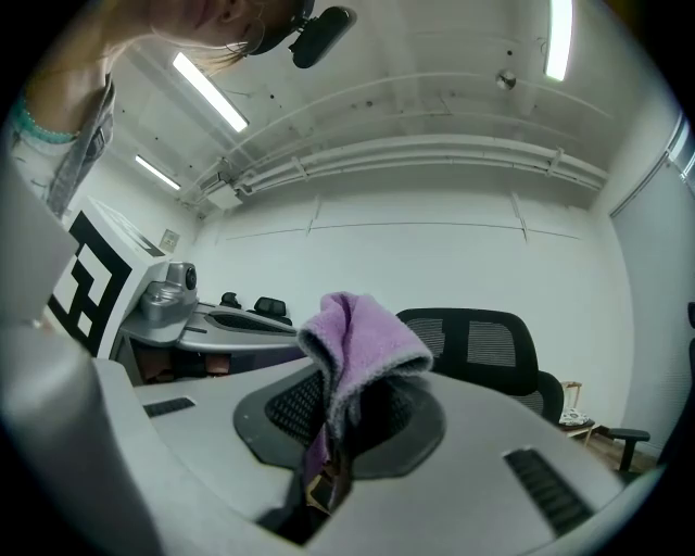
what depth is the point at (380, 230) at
171.4 cm
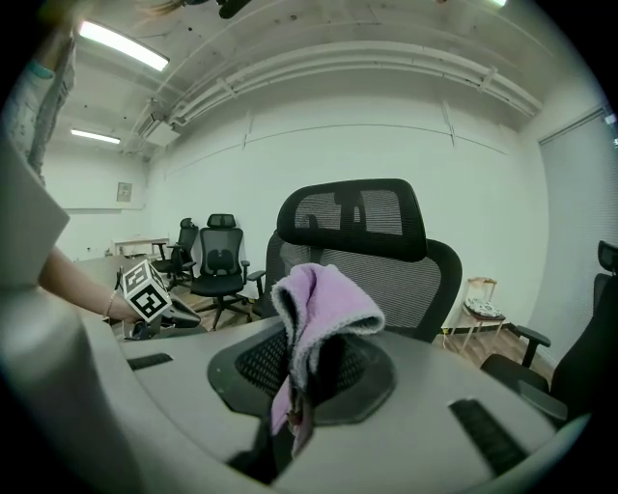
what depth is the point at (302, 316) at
8.1 cm
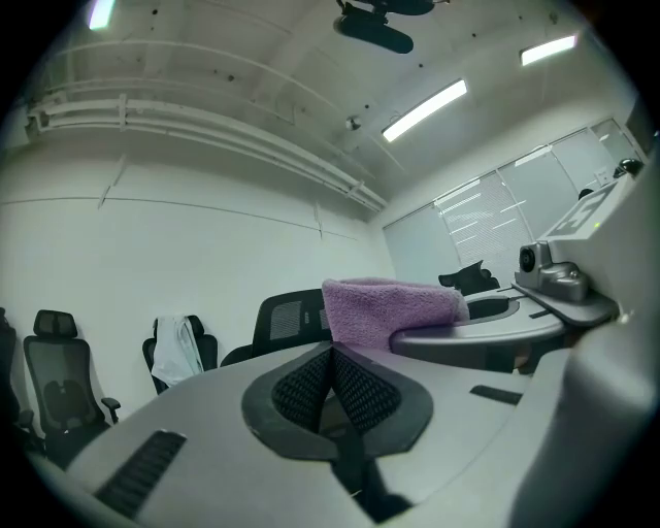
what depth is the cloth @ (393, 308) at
9.5 cm
